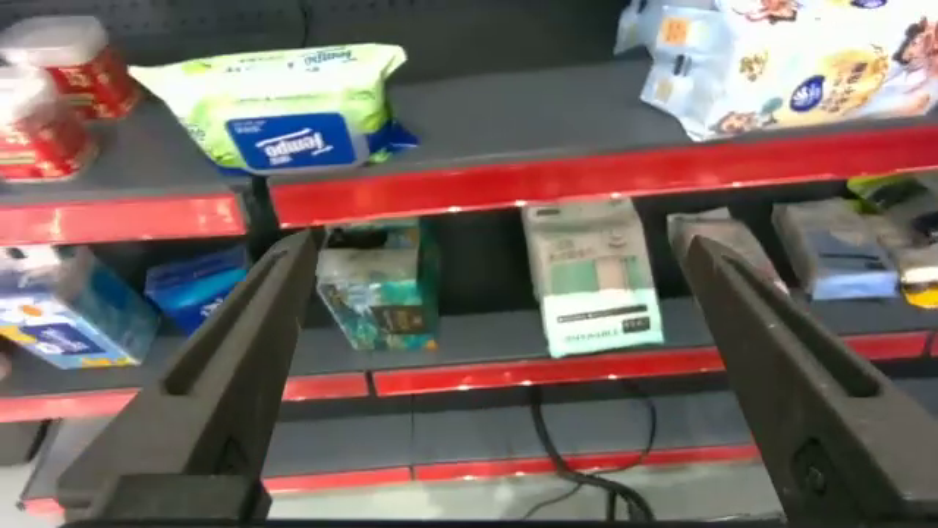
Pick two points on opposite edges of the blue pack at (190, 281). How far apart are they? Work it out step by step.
True size ≈ 12.6 cm
Endpoints: (162, 309), (221, 251)
Size in the image = √((221 − 162)² + (309 − 251)²) = 83 px
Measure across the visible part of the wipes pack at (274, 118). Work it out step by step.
True size ≈ 9.7 cm
Endpoints: (269, 52), (278, 172)
Size in the image = √((278 − 269)² + (172 − 52)²) = 120 px
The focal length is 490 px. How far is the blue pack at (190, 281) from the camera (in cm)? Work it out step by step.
Depth = focal length × true size / size in the image = 490 × 12.6 / 83 = 74.4 cm
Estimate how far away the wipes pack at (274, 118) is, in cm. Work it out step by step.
Depth = focal length × true size / size in the image = 490 × 9.7 / 120 = 39.6 cm
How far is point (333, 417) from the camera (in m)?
1.07
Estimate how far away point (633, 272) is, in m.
0.73
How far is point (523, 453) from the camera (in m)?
1.00
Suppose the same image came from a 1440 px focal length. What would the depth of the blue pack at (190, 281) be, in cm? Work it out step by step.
Depth = focal length × true size / size in the image = 1440 × 12.6 / 83 = 218.6 cm
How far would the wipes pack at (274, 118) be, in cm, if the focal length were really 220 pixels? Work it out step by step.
Depth = focal length × true size / size in the image = 220 × 9.7 / 120 = 17.8 cm
